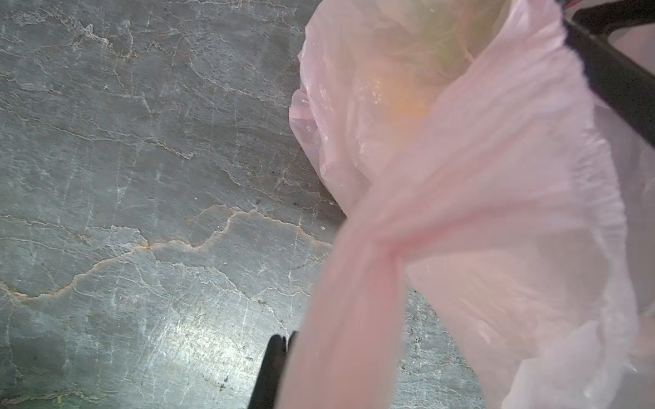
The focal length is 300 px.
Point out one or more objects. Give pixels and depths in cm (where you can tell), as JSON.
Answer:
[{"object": "plastic bag", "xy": [513, 206]}, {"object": "grey veined table", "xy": [89, 112], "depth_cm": 19.1}]

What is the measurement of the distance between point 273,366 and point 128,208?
17.5 cm

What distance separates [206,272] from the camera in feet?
0.692

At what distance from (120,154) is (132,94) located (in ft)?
0.136

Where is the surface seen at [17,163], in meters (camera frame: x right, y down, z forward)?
(-0.208, -0.025, 0.178)

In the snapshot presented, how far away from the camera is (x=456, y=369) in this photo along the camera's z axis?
26.2 cm

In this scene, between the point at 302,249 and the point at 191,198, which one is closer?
the point at 191,198

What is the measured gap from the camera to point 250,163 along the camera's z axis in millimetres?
221

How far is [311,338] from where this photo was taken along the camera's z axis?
0.092 m

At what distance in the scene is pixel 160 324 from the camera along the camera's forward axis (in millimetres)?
202

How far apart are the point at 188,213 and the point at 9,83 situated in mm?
146

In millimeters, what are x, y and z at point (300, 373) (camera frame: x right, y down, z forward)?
(-7, 40, 80)

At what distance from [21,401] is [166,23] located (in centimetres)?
25.8

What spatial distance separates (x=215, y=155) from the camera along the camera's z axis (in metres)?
0.214

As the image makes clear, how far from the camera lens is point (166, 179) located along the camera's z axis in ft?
0.670

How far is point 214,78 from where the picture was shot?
0.215m
